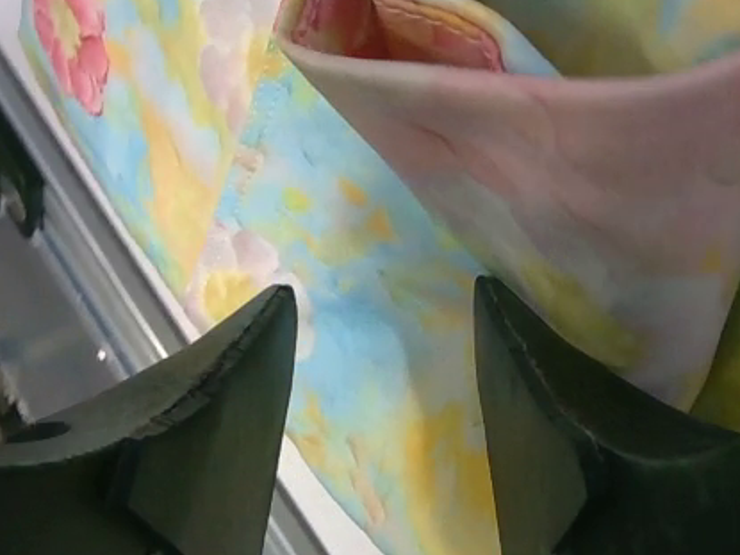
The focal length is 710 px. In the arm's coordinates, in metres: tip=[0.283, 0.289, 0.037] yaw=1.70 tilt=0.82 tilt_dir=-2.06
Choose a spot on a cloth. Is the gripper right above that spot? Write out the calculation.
Cloth: at (377, 40)
Spot straight below the gripper: (388, 296)
Offset right in the picture ~ 0.003 m
Offset up in the picture ~ 0.054 m
Picture right, in the arm's axes = (cos(yaw), sin(yaw)) = (cos(1.70), sin(1.70)) = (-0.129, 0.992)
Picture up, in the arm's axes = (-sin(yaw), cos(yaw)) = (-0.992, -0.129)
Move = offset right * picture right + offset up * picture up = 0.003 * (-0.129, 0.992) + 0.054 * (-0.992, -0.129) = (-0.054, -0.004) m
Goal = tip + move = (0.283, 0.289) + (-0.054, -0.004) = (0.229, 0.285) m
Length of the move = sqrt((-0.054)**2 + (-0.004)**2) = 0.054 m
Lined up (within 0.02 m)? 0.054 >= 0.02, so no
